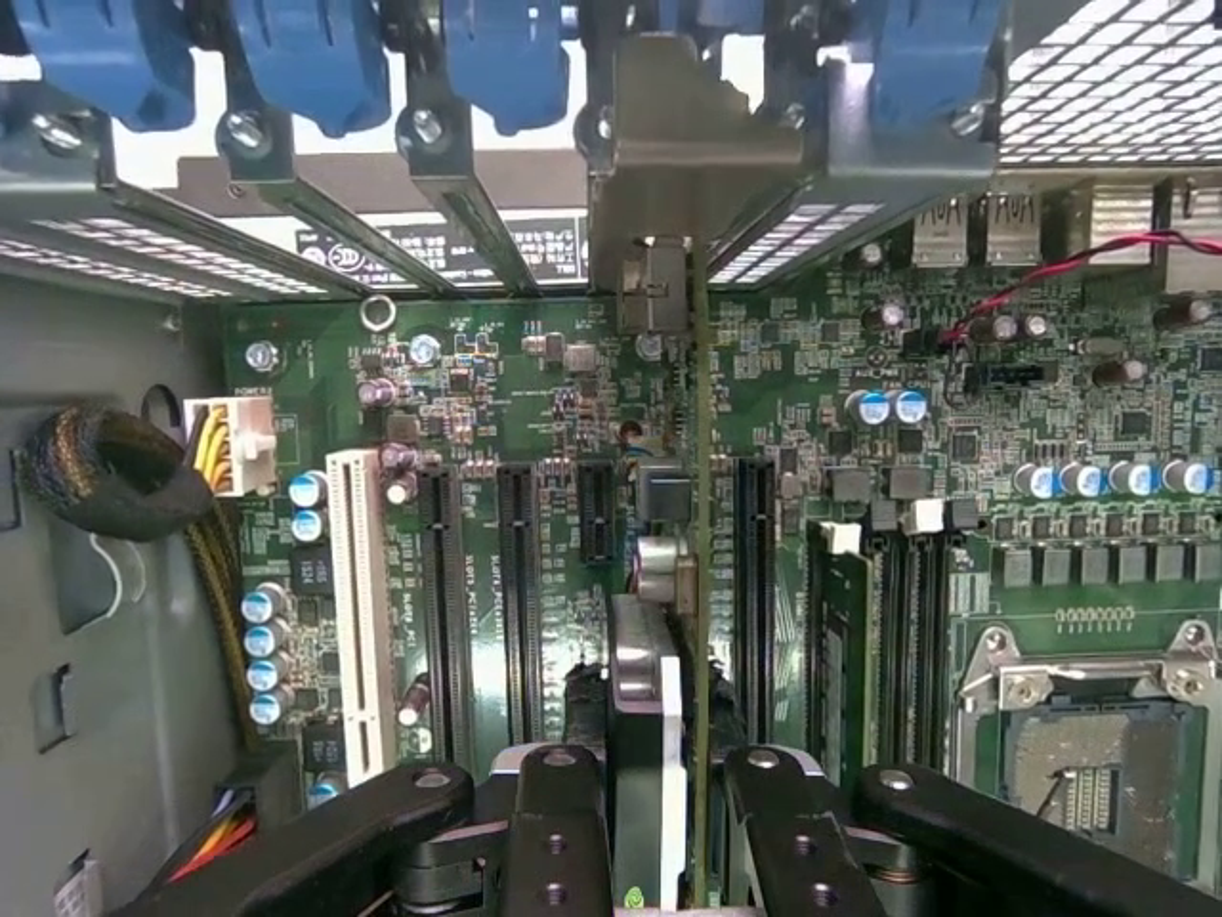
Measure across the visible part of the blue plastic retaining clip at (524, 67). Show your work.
True size ~ 1.2 cm
Edge pixels: (447, 67), (568, 67)
Size in pixels = 568 - 447 = 121 px
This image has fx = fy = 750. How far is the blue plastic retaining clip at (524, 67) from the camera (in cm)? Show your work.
Depth = focal length * true size / size in pixels = 750 * 1.2 / 121 = 7.4 cm
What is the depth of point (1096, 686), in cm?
20.5
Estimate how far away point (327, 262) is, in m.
0.15
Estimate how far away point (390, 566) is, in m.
0.20
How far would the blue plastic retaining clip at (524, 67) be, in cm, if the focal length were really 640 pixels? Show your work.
Depth = focal length * true size / size in pixels = 640 * 1.2 / 121 = 6.3 cm
